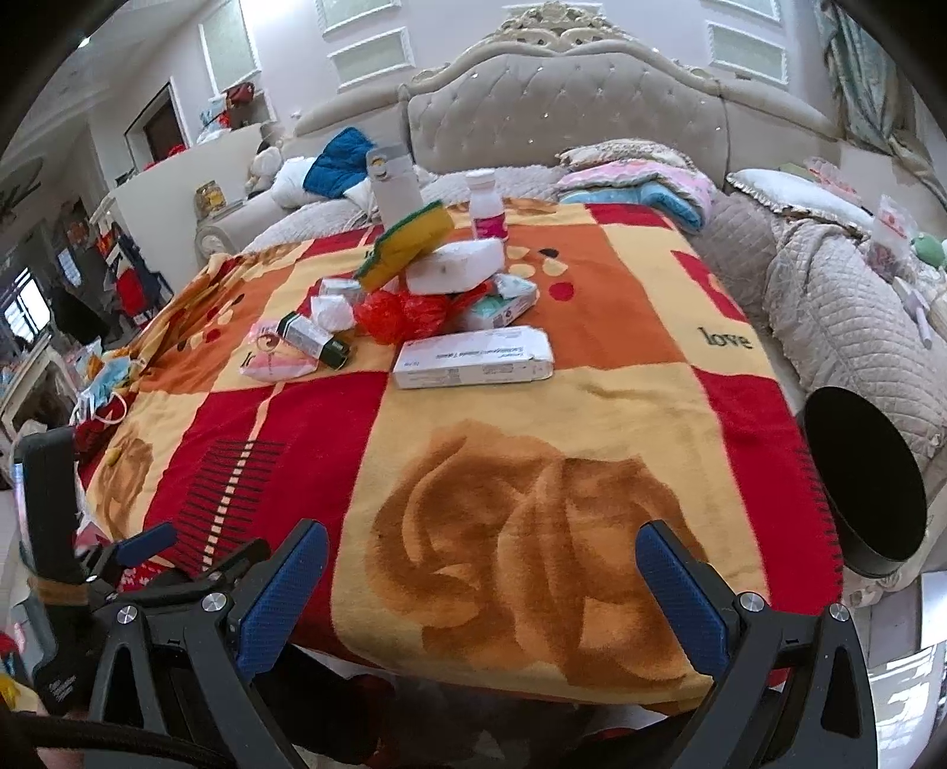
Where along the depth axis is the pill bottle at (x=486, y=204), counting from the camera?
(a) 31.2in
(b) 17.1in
(b)
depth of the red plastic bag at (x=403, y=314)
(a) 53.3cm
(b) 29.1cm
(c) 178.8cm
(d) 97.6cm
(b)
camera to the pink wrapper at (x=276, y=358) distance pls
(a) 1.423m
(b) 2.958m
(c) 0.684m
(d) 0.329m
(d)
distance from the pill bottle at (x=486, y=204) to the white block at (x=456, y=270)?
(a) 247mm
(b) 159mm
(a)
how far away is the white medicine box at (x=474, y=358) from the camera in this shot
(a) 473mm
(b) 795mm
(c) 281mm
(c)
